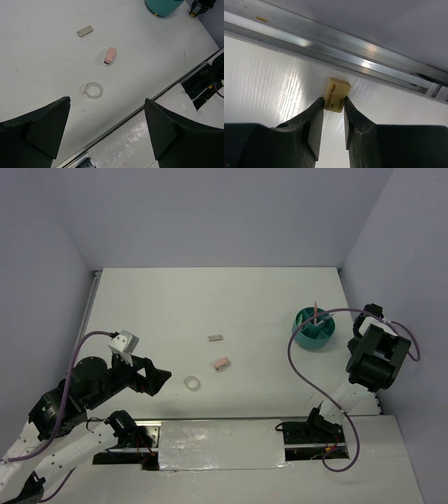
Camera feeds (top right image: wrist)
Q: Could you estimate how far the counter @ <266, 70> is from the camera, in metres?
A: The depth is 0.129 metres.
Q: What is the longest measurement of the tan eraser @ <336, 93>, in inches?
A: Roughly 1.3 inches at its longest.
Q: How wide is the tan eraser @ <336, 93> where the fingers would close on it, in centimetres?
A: 2.0 centimetres or so.
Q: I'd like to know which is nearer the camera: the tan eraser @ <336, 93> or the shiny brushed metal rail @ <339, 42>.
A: The closer one is the tan eraser.
